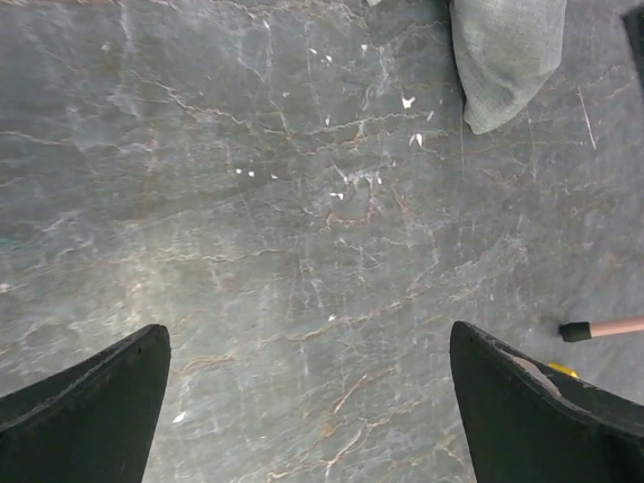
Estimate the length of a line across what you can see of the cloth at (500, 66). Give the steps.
Actual size ≈ 5.8 cm
Opposite edges: (457, 66), (557, 66)
Size in pixels = 557 - 457 = 100 px
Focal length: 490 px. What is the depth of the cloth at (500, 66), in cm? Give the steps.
Depth = focal length * actual size / size in pixels = 490 * 5.8 / 100 = 28.4 cm
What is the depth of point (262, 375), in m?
0.279
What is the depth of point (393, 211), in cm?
31.4
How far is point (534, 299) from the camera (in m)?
0.442
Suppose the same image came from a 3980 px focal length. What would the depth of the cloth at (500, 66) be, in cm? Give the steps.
Depth = focal length * actual size / size in pixels = 3980 * 5.8 / 100 = 230.8 cm
